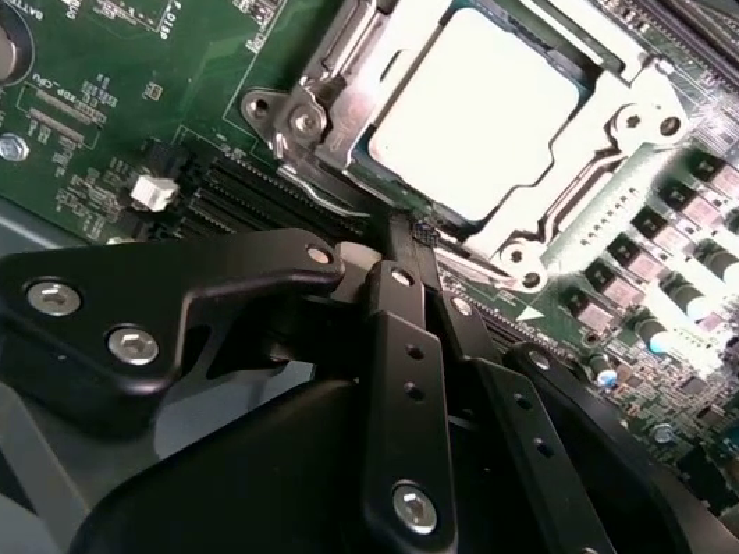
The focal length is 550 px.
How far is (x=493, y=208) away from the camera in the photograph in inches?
5.93

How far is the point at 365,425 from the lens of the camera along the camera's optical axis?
2.87 inches

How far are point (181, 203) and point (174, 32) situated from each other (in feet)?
0.14

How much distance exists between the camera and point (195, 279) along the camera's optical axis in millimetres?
87

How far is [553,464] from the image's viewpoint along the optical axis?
0.267 feet

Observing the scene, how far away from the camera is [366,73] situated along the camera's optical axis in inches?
5.28

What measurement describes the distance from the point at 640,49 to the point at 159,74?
0.401 ft

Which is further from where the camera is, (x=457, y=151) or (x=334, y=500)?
(x=457, y=151)

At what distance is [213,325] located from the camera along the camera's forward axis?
92mm

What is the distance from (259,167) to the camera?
152 mm

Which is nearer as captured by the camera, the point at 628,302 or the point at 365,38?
the point at 365,38

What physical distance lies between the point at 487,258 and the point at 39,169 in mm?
130

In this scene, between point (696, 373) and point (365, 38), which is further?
point (696, 373)

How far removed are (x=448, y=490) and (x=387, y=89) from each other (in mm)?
100

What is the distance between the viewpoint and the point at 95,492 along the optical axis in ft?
0.20

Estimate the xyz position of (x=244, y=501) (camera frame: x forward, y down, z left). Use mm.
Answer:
(62, 26, 14)

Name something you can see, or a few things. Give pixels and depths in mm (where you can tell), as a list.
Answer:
- cpu cover (331,74): 135 mm
- thin wire locking lever (309,188)

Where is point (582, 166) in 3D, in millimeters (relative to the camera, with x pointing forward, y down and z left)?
(148, -30, -57)
